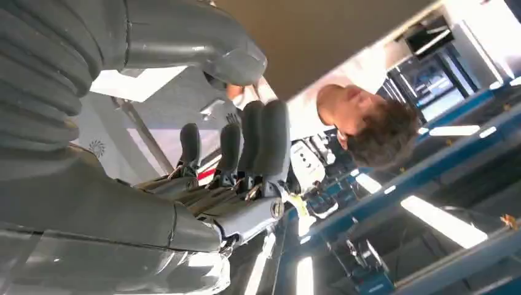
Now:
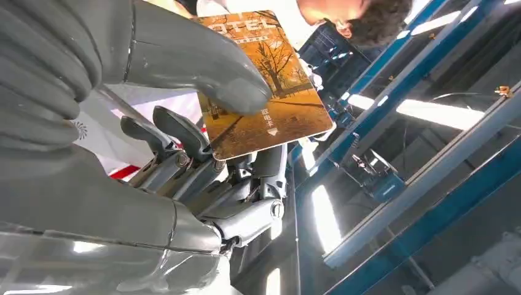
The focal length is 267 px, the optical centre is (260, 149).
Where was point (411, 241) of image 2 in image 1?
out of view
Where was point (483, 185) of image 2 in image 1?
out of view
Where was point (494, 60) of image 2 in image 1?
[506, 183]
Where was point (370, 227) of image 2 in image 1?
out of view
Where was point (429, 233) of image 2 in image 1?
out of view
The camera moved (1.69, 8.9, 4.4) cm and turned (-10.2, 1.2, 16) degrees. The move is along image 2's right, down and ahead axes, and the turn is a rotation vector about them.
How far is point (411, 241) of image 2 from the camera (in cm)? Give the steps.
In image 1: out of view, so can't triangulate
Depth by eye: about 199.0 cm
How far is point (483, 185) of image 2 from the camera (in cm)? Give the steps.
In image 1: out of view, so can't triangulate
Depth by eye: about 180.2 cm
